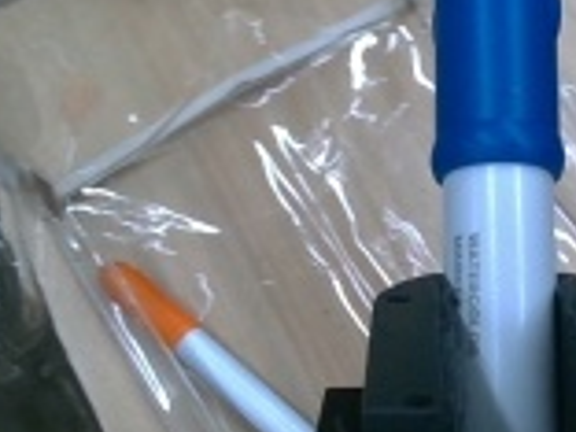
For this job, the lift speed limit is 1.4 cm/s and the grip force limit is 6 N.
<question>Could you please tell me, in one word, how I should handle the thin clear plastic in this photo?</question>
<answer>Gently</answer>
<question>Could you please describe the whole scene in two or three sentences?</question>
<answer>A black gripper holds a white marker-like object with a blue end above a light, wood-coloured surface. Shiny clear plastic lies on the surface, along with another white marker-like object that has an orange end. A dark area is visible at the lower left edge.</answer>
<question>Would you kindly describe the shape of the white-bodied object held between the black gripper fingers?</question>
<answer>A long, straight cylinder</answer>
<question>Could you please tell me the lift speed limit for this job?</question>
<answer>1.4 cm/s</answer>
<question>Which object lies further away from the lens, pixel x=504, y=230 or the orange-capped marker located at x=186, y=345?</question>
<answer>My answer is the orange-capped marker located at x=186, y=345.</answer>
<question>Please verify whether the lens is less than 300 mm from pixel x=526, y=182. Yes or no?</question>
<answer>Yes</answer>
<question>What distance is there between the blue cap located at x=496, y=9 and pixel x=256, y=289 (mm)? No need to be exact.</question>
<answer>Approximately 235 mm.</answer>
